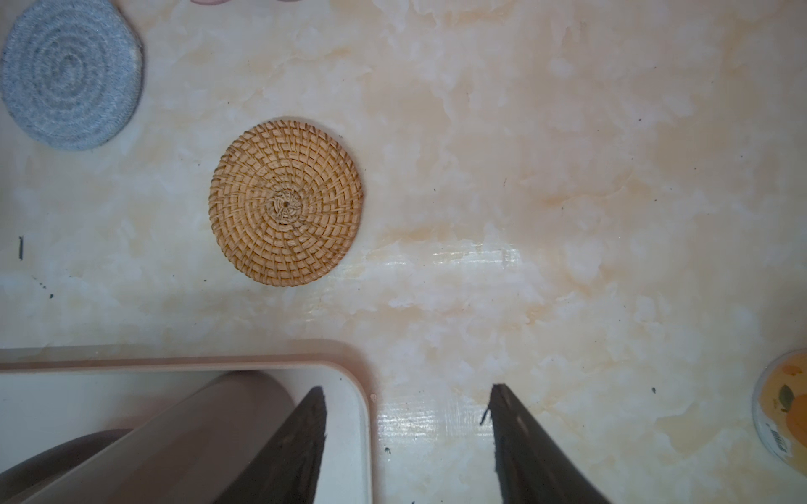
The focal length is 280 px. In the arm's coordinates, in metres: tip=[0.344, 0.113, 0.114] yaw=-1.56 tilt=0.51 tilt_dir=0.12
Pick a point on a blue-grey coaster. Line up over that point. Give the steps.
Blue-grey coaster: pixel (71, 70)
Going straight down, the gripper lands at: (412, 324)
Gap right in the image ≈ -0.241 m
Gap up in the image ≈ 0.169 m
Image right, in the arm's axes = (cos(yaw), sin(yaw)) = (cos(-1.56), sin(-1.56)) = (0.011, -1.000)
Image up, in the arm's axes = (-sin(yaw), cos(yaw)) = (1.000, 0.011)
Move = gap right × image right + gap up × image up = -0.241 × (0.011, -1.000) + 0.169 × (1.000, 0.011) = (0.166, 0.243) m
Goal = tip + move = (0.344, 0.113) + (0.166, 0.243) = (0.510, 0.356) m
Distance to move = √(0.166² + 0.243²) = 0.294 m
Lined up to begin with (within 0.02 m)? 0.294 ≥ 0.02, so no
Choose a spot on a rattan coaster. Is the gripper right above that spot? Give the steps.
Rattan coaster: pixel (287, 196)
Going straight down, the gripper lands at: (412, 324)
Gap right in the image ≈ -0.086 m
Gap up in the image ≈ 0.083 m
Image right, in the arm's axes = (cos(yaw), sin(yaw)) = (cos(-1.56), sin(-1.56)) = (0.011, -1.000)
Image up, in the arm's axes = (-sin(yaw), cos(yaw)) = (1.000, 0.011)
Move = gap right × image right + gap up × image up = -0.086 × (0.011, -1.000) + 0.083 × (1.000, 0.011) = (0.082, 0.087) m
Goal = tip + move = (0.344, 0.113) + (0.082, 0.087) = (0.426, 0.200) m
Distance to move = √(0.082² + 0.087²) = 0.120 m
Lined up (within 0.02 m)? 0.120 ≥ 0.02, so no
